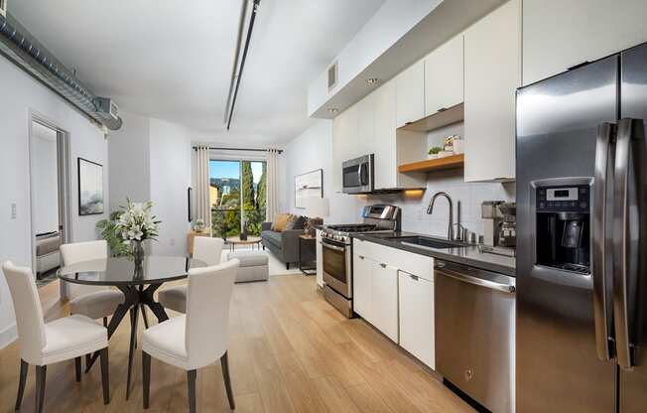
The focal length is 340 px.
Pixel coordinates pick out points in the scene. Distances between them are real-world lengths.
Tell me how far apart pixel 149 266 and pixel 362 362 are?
1.80 metres

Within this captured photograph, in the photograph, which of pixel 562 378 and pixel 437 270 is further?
pixel 437 270

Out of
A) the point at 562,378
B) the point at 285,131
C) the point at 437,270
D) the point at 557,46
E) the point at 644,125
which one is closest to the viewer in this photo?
the point at 644,125

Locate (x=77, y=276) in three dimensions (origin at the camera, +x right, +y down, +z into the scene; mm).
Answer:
(-1619, 461, 2215)

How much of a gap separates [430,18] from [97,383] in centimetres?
337

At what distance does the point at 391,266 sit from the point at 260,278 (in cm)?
294

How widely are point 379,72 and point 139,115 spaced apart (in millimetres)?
5137

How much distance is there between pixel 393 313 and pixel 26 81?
416 cm

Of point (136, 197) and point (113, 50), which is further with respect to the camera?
point (136, 197)

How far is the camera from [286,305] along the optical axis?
406cm

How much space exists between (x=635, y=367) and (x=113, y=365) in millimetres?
3099

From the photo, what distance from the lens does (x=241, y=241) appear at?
673cm

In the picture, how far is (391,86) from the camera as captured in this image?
330 cm

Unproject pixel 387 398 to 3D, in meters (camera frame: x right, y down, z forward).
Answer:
(0.41, 1.22, 2.14)

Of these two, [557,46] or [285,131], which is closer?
[557,46]

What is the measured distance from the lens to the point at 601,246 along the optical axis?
1.18 metres

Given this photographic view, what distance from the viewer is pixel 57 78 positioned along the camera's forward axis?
332cm

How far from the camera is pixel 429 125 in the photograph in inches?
121

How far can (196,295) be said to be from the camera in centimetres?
175

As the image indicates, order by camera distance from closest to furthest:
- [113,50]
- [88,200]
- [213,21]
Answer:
[213,21]
[113,50]
[88,200]

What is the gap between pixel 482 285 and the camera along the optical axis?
1.84 meters

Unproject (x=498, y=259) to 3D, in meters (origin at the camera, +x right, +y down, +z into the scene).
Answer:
(0.97, 0.30, 1.87)

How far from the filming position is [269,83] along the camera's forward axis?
4.64 metres
